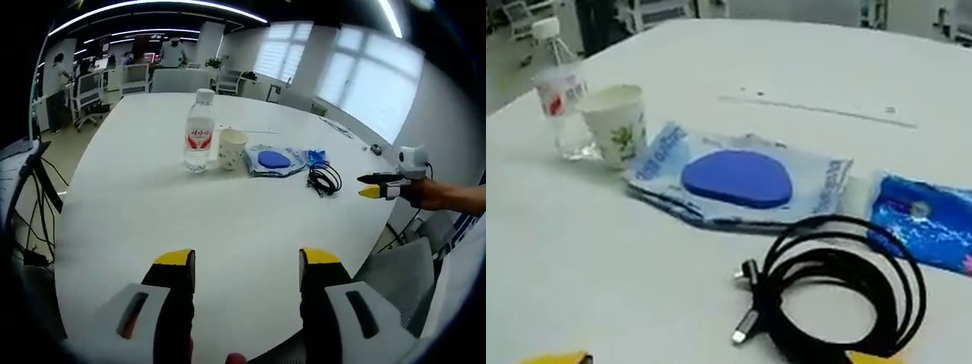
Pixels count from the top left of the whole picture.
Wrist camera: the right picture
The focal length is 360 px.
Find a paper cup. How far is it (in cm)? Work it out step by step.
Position in the image: (612, 121)
Edges: (591, 138), (643, 112)
Size in the image = √((643 − 591)² + (138 − 112)²) = 58 px
Actual size ≈ 6.2 cm
Distance = focal length × actual size / size in the image = 360 × 6.2 / 58 = 38.5 cm
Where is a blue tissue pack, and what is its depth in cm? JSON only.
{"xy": [940, 225], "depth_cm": 26.2}
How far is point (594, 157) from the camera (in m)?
0.431
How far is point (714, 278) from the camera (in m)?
0.268
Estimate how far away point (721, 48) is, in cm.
75.7
